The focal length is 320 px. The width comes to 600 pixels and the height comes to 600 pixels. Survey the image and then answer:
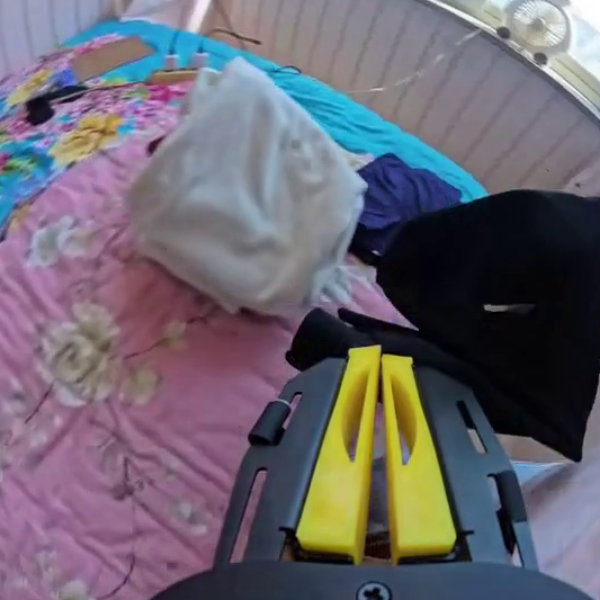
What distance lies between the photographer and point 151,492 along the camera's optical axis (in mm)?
413

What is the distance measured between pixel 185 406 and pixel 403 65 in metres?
1.635

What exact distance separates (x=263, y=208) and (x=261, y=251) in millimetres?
61

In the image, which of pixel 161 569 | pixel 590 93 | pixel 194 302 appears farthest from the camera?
pixel 590 93

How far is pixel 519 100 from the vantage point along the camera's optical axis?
3.362 feet

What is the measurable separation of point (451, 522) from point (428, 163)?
0.992m

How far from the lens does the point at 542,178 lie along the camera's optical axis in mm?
1156

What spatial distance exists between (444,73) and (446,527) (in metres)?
1.679

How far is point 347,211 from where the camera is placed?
1.594ft

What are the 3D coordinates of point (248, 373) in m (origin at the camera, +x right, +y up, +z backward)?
(-0.088, -0.116, -0.517)

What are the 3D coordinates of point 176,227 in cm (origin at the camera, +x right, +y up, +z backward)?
(-17.1, 9.9, -42.5)

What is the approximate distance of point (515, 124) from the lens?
3.613 feet

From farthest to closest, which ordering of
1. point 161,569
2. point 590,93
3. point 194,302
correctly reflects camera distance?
point 590,93 > point 194,302 > point 161,569

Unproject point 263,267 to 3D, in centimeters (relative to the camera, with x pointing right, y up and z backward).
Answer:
(-5.4, 4.8, -47.6)

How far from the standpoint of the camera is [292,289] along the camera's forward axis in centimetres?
48.8

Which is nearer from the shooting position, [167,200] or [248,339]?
[167,200]

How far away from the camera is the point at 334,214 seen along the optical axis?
485 millimetres

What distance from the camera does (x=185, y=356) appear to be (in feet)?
1.699

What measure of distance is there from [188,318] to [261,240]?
197mm

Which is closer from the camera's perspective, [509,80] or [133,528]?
[133,528]

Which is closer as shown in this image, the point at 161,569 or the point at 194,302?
the point at 161,569

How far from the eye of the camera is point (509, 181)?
129.0cm

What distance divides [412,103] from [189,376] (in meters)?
1.561
